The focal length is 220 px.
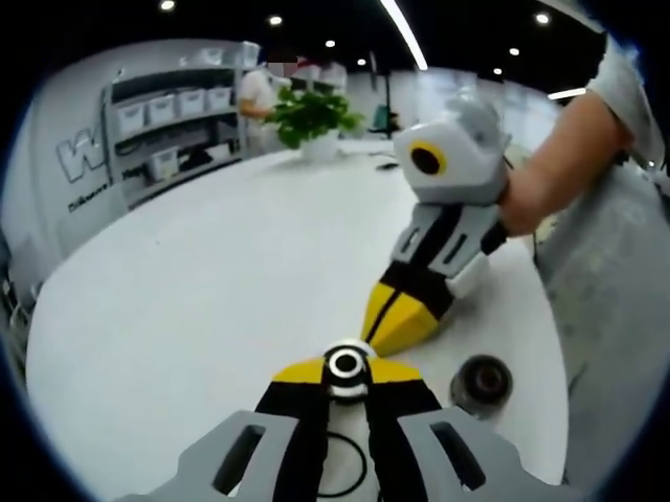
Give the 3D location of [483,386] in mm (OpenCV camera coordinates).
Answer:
(84, 76, 95)

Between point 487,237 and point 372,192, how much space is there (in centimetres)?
34.6

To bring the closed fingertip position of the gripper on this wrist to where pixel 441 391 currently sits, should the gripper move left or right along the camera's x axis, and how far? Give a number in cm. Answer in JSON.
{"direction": "right", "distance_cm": 6.2}

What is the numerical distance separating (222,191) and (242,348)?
557 millimetres

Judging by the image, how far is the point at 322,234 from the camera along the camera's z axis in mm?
298

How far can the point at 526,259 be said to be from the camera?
0.225 meters

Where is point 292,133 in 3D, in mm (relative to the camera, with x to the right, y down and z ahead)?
(-170, -439, 689)

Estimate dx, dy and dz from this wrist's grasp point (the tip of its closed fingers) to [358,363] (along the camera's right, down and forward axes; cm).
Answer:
(0.7, 0.4, 0.5)

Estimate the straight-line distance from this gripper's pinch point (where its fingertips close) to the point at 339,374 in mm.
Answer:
9

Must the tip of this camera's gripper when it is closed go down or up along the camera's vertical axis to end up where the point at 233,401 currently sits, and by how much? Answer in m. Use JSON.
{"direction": "down", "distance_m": 0.039}

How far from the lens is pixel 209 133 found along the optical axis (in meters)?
2.044

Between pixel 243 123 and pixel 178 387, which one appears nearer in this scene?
pixel 178 387

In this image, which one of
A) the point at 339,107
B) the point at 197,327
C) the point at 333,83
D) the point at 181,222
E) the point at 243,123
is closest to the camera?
the point at 197,327

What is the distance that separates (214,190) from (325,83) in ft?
12.800

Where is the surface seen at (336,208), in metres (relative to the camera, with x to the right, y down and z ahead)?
(-0.007, -0.084, 0.378)

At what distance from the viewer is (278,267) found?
0.792ft

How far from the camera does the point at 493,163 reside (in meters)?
0.111

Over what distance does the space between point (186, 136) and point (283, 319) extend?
2.757 meters

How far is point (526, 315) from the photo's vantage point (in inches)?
6.06

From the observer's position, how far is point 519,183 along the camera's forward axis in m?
0.133

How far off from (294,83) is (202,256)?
3.657m

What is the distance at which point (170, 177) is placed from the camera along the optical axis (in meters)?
1.599

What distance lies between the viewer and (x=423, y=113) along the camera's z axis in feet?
12.976

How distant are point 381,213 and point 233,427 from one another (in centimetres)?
33.9

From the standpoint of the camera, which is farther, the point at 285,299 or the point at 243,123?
the point at 243,123

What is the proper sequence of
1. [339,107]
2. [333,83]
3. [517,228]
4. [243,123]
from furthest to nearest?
[333,83]
[243,123]
[339,107]
[517,228]

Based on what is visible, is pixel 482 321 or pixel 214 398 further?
pixel 482 321
